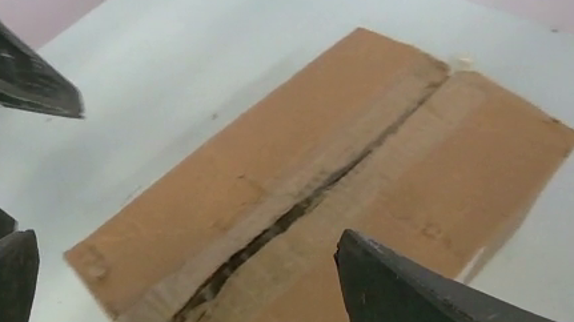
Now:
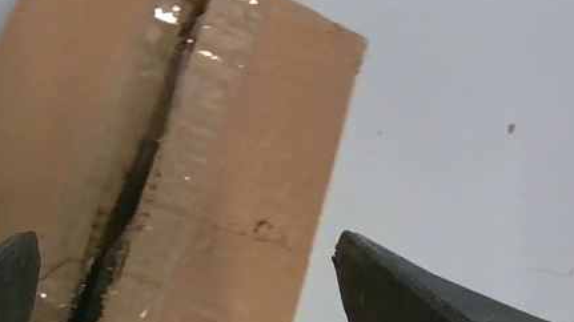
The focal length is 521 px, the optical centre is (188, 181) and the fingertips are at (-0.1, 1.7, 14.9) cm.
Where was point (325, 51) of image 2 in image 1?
[535, 133]
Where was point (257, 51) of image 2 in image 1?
[472, 118]
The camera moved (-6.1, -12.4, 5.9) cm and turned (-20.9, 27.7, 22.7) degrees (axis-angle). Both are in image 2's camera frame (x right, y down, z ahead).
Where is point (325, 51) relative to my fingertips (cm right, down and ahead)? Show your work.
Same point in image 1: (535, 133)
Lens distortion: small
Without the rotation = (535, 133) rotated by (20.9, -27.7, -22.7) degrees = (190, -131)
Parallax in y = -131 - 51 = -182 px
Pixels from centre = -131 - 181 = -312 px
Depth = (focal length × move down - pixels from centre × move ahead) / parallax = (521 × (-12.4) - (-312) × 5.9) / (-182) = (-6460.4 - (-1840.8)) / (-182) = -4619.6 / (-182) = 25.4 cm
Right of the camera = (x - centre x) × depth / focal length = (325 - 188) × 25.4 / 521 = 6.7 cm
Down from the camera = (y - centre y) × depth / focal length = (51 - 181) × 25.4 / 521 = -6.3 cm
From the fingertips = (right, down, depth) - fingertips = (6.7, -6.3, 25.4) - (-0.1, 1.7, 14.9) = (6.8, -8.0, 10.5) cm
Would the fingertips close on that exact spot? no
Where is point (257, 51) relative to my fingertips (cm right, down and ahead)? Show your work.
Same point in image 1: (472, 118)
Lens distortion: small
Without the rotation = (472, 118) rotated by (20.9, -27.7, -22.7) degrees = (134, -134)
Parallax in y = -134 - 51 = -185 px
Pixels from centre = -134 - 181 = -315 px
Depth = (focal length × move down - pixels from centre × move ahead) / parallax = (521 × (-12.4) - (-315) × 5.9) / (-185) = (-6460.4 - (-1858.5)) / (-185) = -4601.9 / (-185) = 24.9 cm
Right of the camera = (x - centre x) × depth / focal length = (257 - 188) × 24.9 / 521 = 3.3 cm
Down from the camera = (y - centre y) × depth / focal length = (51 - 181) × 24.9 / 521 = -6.2 cm
From the fingertips = (right, down, depth) - fingertips = (3.3, -6.2, 24.9) - (-0.1, 1.7, 14.9) = (3.4, -7.9, 10.0) cm
Would the fingertips close on that exact spot? no
